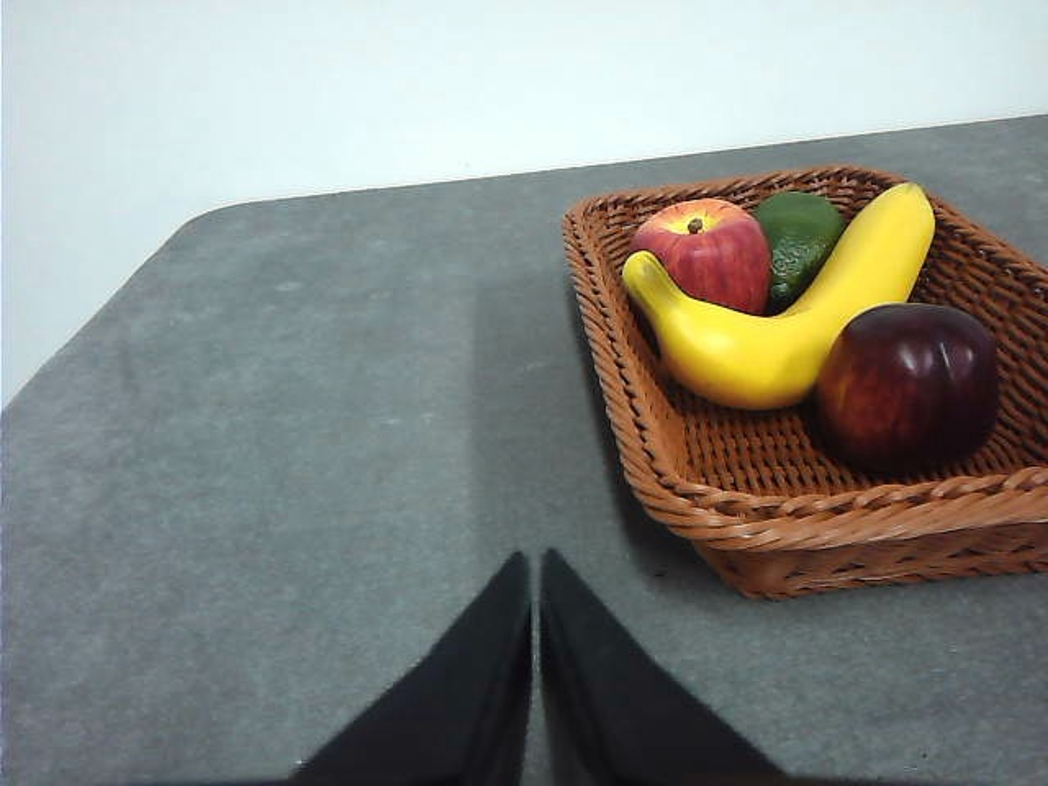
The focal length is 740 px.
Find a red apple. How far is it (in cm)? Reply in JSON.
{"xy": [708, 252], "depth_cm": 33.5}
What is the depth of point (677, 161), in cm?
69.4
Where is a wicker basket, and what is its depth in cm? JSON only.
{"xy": [721, 516], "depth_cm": 20.8}
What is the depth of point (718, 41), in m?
0.66
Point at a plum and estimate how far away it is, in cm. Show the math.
Location: (909, 385)
Endpoints: (906, 303), (906, 472)
Apparent size = 472 - 303 = 169 px
True size ≈ 6.2 cm
Depth = focal length · true size / apparent size = 740 · 6.2 / 169 = 27.1 cm
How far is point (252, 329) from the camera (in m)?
0.47
